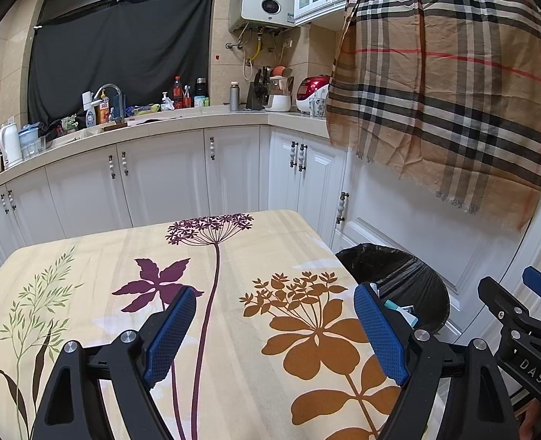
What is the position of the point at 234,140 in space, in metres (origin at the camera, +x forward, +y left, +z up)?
(1.113, 0.186, 0.407)

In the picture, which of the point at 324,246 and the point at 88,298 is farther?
the point at 324,246

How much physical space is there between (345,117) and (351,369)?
0.632 m

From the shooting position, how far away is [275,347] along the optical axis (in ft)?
0.703

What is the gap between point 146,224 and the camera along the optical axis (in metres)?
1.095

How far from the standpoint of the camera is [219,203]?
1.250 metres

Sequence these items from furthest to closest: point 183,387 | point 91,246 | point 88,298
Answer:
point 91,246 → point 88,298 → point 183,387

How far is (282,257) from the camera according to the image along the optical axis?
1.146 feet

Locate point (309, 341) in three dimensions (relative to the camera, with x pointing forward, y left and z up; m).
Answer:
(0.221, -0.042, -0.131)

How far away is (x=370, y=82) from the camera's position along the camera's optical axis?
484 millimetres

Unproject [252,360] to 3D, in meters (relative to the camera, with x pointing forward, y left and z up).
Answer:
(0.200, 0.019, -0.142)

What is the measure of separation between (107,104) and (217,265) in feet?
5.144

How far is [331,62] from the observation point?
1263 millimetres

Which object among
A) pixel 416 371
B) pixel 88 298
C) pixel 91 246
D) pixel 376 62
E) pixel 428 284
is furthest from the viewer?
pixel 376 62

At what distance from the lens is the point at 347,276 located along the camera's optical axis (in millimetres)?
309

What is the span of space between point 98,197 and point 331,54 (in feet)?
5.455

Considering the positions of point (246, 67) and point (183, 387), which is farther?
point (246, 67)

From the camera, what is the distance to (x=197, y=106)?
4.754 feet

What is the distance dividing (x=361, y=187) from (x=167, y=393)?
70.5 centimetres

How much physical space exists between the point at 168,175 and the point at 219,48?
3.406ft

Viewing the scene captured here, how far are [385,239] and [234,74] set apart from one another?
148.3 cm

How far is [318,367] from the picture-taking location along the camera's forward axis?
19.2cm

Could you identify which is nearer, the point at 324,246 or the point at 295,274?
the point at 295,274
